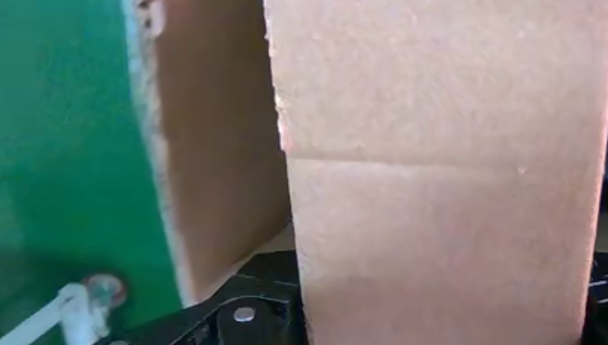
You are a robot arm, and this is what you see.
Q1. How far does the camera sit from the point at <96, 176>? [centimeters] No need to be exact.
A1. 144 centimeters.

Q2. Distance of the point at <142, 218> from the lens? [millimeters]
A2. 1443 millimeters.

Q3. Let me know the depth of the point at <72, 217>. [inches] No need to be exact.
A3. 60 inches.

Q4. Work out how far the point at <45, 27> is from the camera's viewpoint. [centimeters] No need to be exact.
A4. 131 centimeters.

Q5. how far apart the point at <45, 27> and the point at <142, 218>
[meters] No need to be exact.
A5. 0.42 meters.

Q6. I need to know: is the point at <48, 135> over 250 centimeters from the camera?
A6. No.

